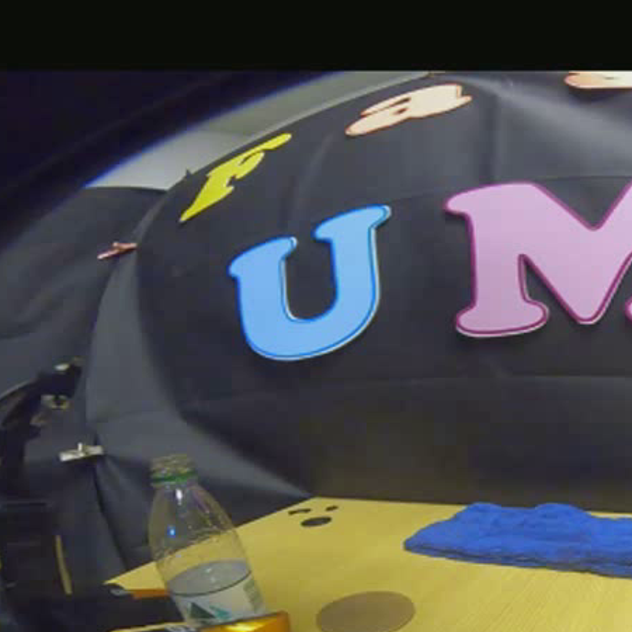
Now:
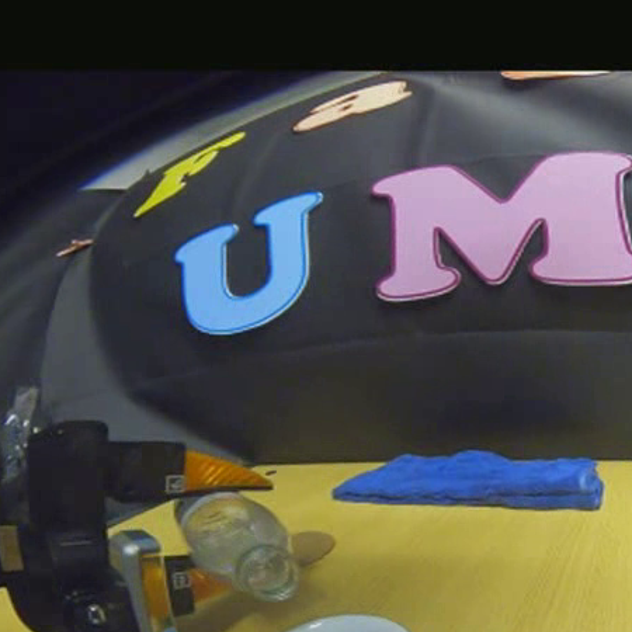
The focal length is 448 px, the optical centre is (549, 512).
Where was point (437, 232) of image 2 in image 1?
[522, 260]
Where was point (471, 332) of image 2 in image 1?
[558, 375]
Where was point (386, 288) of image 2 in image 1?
[467, 321]
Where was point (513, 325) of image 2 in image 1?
[603, 369]
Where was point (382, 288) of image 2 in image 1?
[462, 321]
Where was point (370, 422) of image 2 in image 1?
[443, 463]
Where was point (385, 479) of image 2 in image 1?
[462, 532]
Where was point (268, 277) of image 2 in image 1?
[334, 299]
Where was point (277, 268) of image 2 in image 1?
[343, 290]
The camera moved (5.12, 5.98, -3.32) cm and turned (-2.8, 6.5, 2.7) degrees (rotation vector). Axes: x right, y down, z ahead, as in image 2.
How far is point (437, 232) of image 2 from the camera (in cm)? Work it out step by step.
In image 1: (522, 260)
Lens distortion: too large to triangulate
Estimated depth ≈ 52.9 cm
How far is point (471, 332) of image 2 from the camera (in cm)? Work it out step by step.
In image 1: (558, 375)
Lens distortion: too large to triangulate
Estimated depth ≈ 60.2 cm
